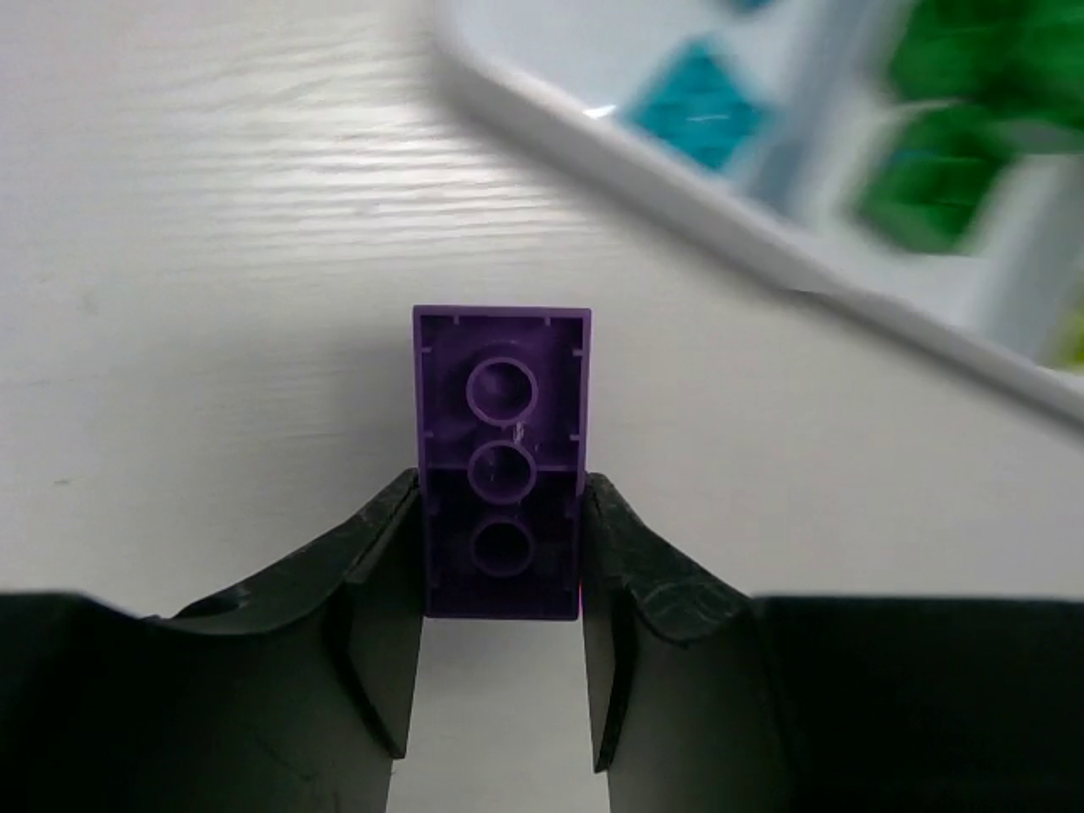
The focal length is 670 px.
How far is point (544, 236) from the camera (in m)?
0.200
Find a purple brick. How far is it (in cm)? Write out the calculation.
Location: (502, 398)
Endpoints: (420, 460), (583, 464)
Size in pixels = sqrt((583 - 420)^2 + (464 - 460)^2) = 163 px
Physical size ≈ 3.2 cm
Distance from the camera = focal length * physical size / size in pixels = 670 * 3.2 / 163 = 13.2 cm
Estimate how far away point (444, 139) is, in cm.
18.9
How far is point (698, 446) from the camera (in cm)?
22.6
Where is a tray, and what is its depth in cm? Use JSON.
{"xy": [678, 190], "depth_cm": 16.9}
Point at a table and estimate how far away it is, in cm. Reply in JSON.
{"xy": [204, 254], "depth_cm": 18.3}
